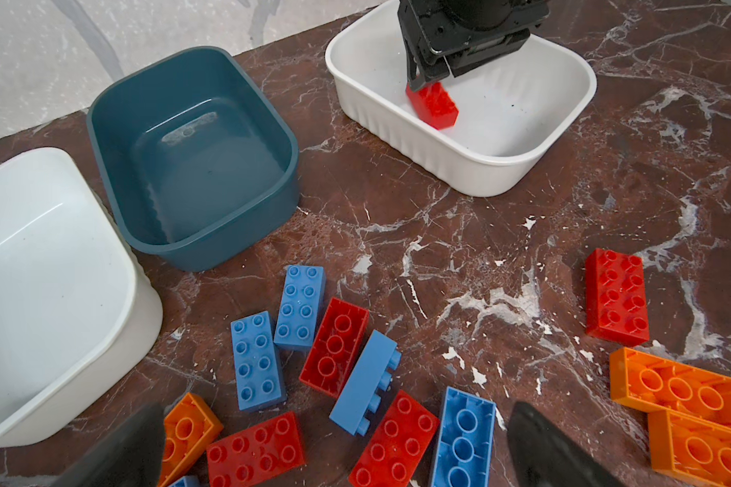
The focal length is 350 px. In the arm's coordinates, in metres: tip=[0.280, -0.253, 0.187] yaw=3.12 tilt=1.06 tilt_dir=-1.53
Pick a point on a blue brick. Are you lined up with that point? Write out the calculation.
Blue brick: pixel (358, 401)
Going straight down, the gripper lands at: (357, 457)
Error right in the image ≈ 0.003 m
Error up in the image ≈ 0.029 m
Image right, in the arm's axes = (cos(yaw), sin(yaw)) = (cos(3.12), sin(3.12)) = (-1.000, 0.022)
Image up, in the arm's axes = (-sin(yaw), cos(yaw)) = (-0.022, -1.000)
Move = error right · image right + error up · image up = 0.003 · (-1.000, 0.022) + 0.029 · (-0.022, -1.000) = (-0.004, -0.029) m
Goal = tip + move = (0.280, -0.253) + (-0.004, -0.029) = (0.276, -0.282) m
Length of the move = √((-0.004)² + (-0.029)²) = 0.029 m
Lined up (within 0.02 m)? 0.029 ≥ 0.02, so no
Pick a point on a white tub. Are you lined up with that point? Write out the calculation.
White tub: pixel (522, 96)
Going straight down, the gripper lands at: (357, 457)
Error right in the image ≈ 0.195 m
Error up in the image ≈ 0.310 m
Image right, in the arm's axes = (cos(yaw), sin(yaw)) = (cos(3.12), sin(3.12)) = (-1.000, 0.022)
Image up, in the arm's axes = (-sin(yaw), cos(yaw)) = (-0.022, -1.000)
Move = error right · image right + error up · image up = 0.195 · (-1.000, 0.022) + 0.310 · (-0.022, -1.000) = (-0.202, -0.306) m
Goal = tip + move = (0.280, -0.253) + (-0.202, -0.306) = (0.078, -0.559) m
Length of the move = √((-0.202)² + (-0.306)²) = 0.367 m
Lined up (within 0.02 m)? 0.367 ≥ 0.02, so no
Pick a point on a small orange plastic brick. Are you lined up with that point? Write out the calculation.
Small orange plastic brick: pixel (700, 452)
Going straight down, the gripper lands at: (357, 457)
Error right in the image ≈ 0.207 m
Error up in the image ≈ -0.001 m
Image right, in the arm's axes = (cos(yaw), sin(yaw)) = (cos(3.12), sin(3.12)) = (-1.000, 0.022)
Image up, in the arm's axes = (-sin(yaw), cos(yaw)) = (-0.022, -1.000)
Move = error right · image right + error up · image up = 0.207 · (-1.000, 0.022) + (-0.001) · (-0.022, -1.000) = (-0.207, 0.006) m
Goal = tip + move = (0.280, -0.253) + (-0.207, 0.006) = (0.073, -0.247) m
Length of the move = √((-0.207)² + 0.006²) = 0.207 m
Lined up (within 0.02 m)? 0.207 ≥ 0.02, so no
